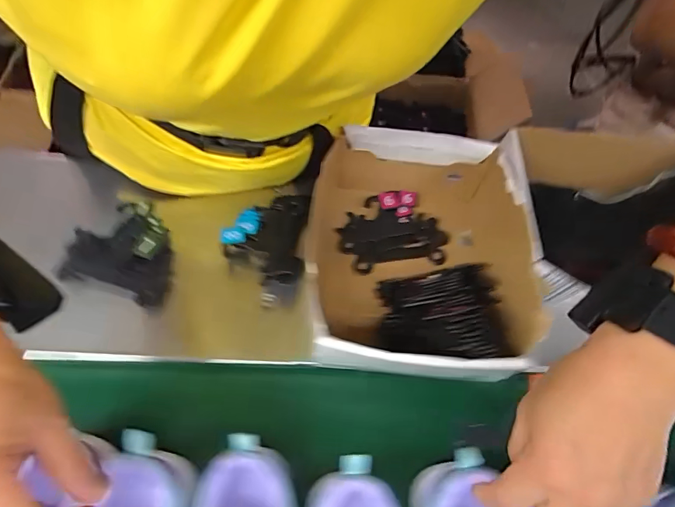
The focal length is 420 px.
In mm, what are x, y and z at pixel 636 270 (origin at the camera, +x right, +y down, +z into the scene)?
(171, 10, 243)

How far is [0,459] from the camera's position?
8.03 inches

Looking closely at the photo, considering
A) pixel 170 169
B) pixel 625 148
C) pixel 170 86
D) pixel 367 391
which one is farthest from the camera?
pixel 625 148

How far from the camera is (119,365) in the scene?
0.452 metres

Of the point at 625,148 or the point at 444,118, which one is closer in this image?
the point at 625,148

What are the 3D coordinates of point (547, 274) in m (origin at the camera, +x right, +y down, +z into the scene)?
(0.190, 0.019, 0.382)

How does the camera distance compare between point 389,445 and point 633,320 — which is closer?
point 633,320

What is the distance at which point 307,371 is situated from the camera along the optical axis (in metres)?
0.498

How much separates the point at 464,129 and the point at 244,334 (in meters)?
1.069

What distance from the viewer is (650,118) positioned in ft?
2.438

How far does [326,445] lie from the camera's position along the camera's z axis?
45.3 cm

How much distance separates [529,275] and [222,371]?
1.142 ft

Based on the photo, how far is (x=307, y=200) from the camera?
47.1 centimetres

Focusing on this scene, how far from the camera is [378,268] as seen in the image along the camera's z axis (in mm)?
460

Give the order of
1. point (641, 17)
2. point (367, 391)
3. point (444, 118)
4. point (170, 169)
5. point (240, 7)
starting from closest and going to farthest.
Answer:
1. point (240, 7)
2. point (170, 169)
3. point (367, 391)
4. point (641, 17)
5. point (444, 118)

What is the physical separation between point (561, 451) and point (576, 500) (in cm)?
2.4

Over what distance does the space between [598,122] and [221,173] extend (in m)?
0.870

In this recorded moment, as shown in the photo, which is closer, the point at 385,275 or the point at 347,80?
the point at 347,80

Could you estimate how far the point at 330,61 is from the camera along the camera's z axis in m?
0.223

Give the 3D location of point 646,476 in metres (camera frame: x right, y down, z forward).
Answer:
(0.161, 0.116, 0.220)

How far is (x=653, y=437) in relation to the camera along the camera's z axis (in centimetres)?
22.1

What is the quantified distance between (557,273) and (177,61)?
13.50 inches

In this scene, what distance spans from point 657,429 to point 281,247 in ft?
1.115
